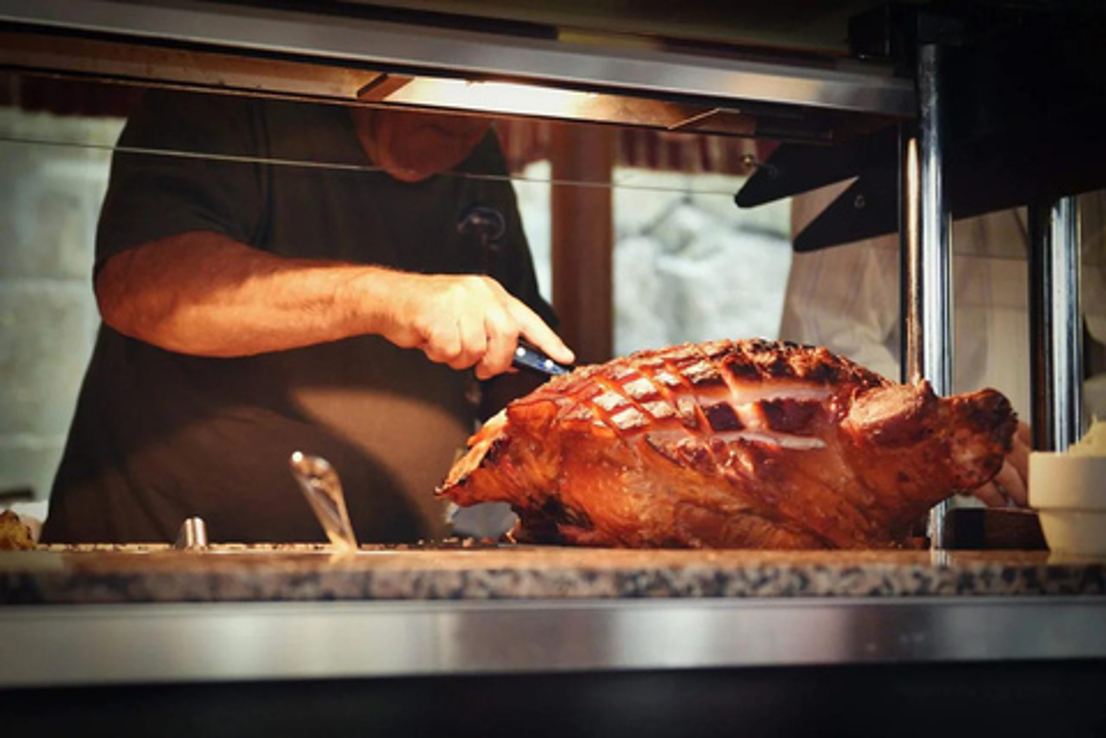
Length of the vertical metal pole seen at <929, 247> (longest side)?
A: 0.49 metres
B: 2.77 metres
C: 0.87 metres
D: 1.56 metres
A

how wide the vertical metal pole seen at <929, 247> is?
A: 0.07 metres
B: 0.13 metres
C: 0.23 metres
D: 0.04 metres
D

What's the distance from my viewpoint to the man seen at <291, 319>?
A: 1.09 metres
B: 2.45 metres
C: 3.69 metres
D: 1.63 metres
B

